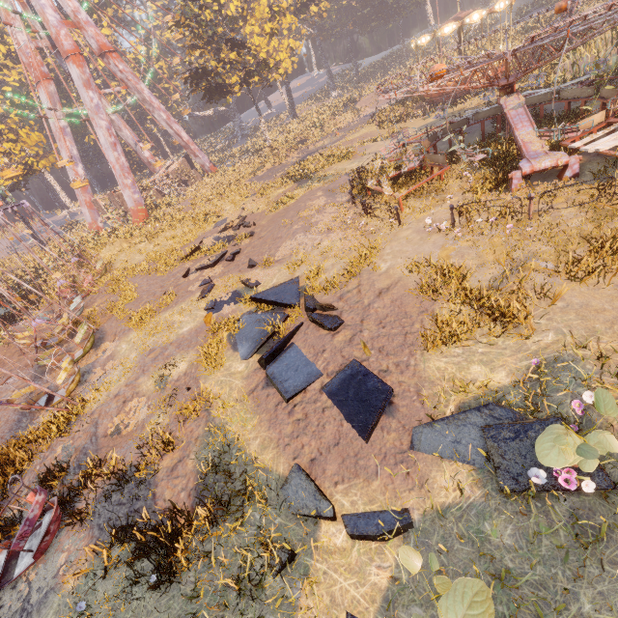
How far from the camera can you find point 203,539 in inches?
203

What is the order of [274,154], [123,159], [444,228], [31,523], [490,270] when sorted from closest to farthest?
[31,523] → [490,270] → [444,228] → [123,159] → [274,154]

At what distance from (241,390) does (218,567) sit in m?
3.63

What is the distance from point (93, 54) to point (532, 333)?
246 ft

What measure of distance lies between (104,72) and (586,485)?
8302cm

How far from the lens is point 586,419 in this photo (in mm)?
4516

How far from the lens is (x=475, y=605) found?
7.65ft

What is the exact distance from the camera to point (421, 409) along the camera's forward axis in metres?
5.79

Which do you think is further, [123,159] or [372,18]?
[372,18]

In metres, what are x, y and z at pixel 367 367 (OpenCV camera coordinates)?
(1.33, 1.33, 7.05)

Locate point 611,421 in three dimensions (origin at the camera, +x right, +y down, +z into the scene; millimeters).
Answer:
(4229, 1571, 4316)

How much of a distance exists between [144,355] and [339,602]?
9770 millimetres

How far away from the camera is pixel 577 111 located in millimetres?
14172

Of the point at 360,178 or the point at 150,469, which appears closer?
the point at 150,469

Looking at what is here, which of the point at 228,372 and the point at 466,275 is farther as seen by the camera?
the point at 228,372

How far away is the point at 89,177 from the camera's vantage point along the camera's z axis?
7219 centimetres

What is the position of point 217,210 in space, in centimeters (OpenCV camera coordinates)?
(-736, -791, 2494)

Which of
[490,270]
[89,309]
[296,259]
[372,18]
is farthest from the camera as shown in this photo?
[372,18]

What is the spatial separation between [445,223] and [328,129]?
40.0 metres

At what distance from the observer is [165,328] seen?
1228cm

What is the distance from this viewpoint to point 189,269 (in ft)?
55.0

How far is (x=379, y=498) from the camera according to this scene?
4879 millimetres

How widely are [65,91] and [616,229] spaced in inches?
3226
